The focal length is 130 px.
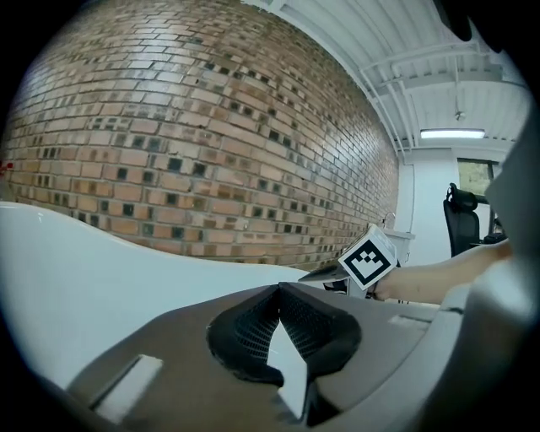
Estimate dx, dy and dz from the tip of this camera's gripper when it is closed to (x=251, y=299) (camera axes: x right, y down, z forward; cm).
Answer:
(-2.1, 0.4, -3.2)

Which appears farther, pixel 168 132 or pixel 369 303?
pixel 168 132

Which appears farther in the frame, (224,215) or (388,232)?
(388,232)

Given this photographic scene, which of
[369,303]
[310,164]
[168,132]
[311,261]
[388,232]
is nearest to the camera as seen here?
[369,303]

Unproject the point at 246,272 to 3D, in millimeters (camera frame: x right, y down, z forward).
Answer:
(-101, 230, 496)

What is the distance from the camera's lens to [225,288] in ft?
1.449

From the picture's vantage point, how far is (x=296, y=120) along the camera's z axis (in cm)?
56.5

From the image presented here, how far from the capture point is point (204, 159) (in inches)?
16.05

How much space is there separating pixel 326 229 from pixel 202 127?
85.4 cm

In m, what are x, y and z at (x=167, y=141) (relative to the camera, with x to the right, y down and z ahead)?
(-0.360, -0.262, 0.331)

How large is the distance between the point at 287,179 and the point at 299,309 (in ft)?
1.882

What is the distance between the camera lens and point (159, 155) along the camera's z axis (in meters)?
0.329

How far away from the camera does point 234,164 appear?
464 millimetres

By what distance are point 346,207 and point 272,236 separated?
655 mm

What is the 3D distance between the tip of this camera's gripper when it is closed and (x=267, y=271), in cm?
46.9

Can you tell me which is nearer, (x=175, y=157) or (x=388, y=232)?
(x=175, y=157)

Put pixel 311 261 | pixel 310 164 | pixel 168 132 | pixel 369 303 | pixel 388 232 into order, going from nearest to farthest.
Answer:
pixel 369 303
pixel 168 132
pixel 310 164
pixel 311 261
pixel 388 232

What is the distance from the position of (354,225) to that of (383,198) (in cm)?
92.2

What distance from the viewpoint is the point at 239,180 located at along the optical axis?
19.03 inches

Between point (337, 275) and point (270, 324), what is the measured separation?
15.6cm

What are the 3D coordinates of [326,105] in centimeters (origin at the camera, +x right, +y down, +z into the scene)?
(36.9, -74.6, 65.7)

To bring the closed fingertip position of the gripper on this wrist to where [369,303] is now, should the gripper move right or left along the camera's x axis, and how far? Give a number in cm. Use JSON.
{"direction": "right", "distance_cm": 5.4}

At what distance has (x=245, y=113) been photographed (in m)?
0.442

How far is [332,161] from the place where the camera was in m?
0.739

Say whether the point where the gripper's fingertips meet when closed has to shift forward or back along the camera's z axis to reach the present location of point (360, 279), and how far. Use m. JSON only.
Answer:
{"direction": "forward", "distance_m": 0.043}

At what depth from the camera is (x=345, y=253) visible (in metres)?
0.170

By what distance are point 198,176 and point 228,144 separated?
0.166 meters
